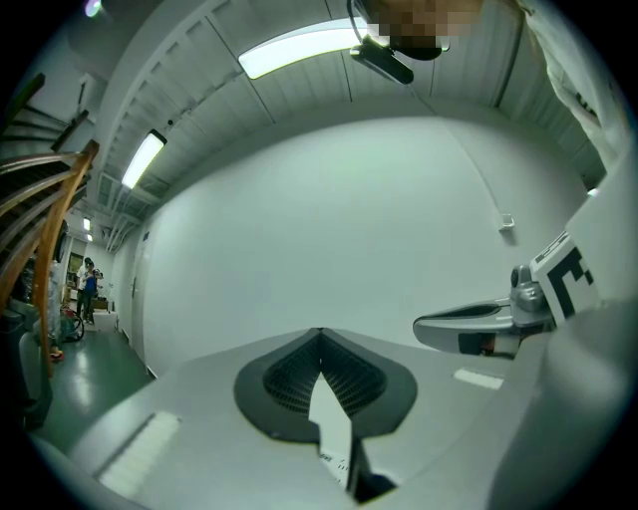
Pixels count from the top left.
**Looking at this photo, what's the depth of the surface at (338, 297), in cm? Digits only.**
55.9

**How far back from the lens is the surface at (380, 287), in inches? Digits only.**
20.6

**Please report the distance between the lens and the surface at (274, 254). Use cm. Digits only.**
69.3

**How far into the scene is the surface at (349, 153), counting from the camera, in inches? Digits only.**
28.5

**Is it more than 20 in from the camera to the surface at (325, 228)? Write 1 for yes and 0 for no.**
1

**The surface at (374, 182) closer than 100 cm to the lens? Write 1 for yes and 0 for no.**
1

